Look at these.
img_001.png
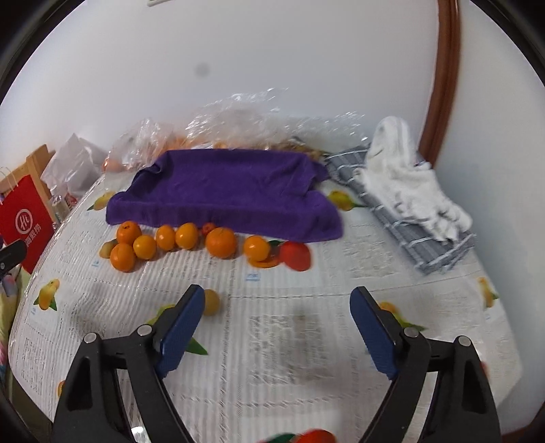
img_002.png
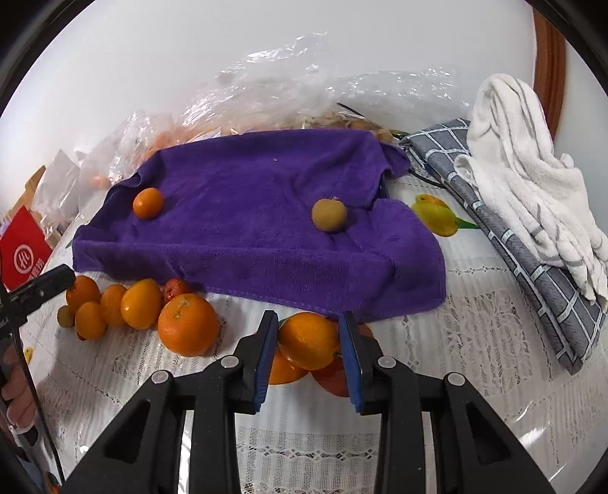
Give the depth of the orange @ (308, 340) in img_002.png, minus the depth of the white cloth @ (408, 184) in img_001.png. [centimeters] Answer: -19.9
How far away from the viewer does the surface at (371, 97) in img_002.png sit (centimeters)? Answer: 23.0
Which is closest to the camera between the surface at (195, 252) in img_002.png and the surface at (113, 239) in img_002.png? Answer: surface at (195, 252) in img_002.png
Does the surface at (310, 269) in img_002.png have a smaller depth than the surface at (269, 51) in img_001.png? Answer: Yes.
